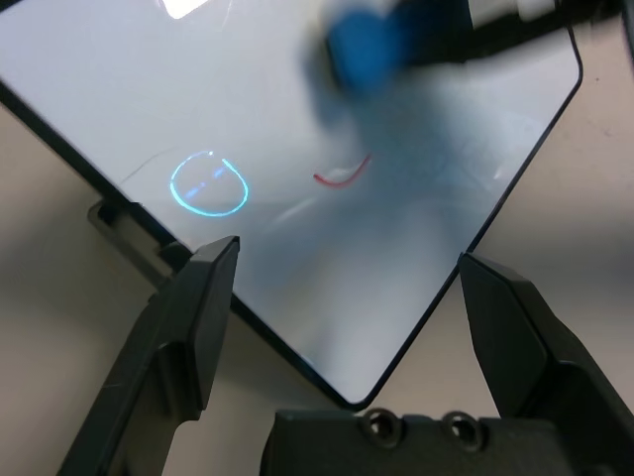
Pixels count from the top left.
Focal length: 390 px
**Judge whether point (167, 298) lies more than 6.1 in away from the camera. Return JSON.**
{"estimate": false}

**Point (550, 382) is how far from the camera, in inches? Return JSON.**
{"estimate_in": 3.1}

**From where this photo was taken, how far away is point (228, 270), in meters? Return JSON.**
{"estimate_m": 0.110}

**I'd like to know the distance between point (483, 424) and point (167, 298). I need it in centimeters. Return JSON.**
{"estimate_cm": 6.7}

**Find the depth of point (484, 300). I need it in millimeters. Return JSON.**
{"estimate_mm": 106}

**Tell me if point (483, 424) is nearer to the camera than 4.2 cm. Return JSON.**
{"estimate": false}

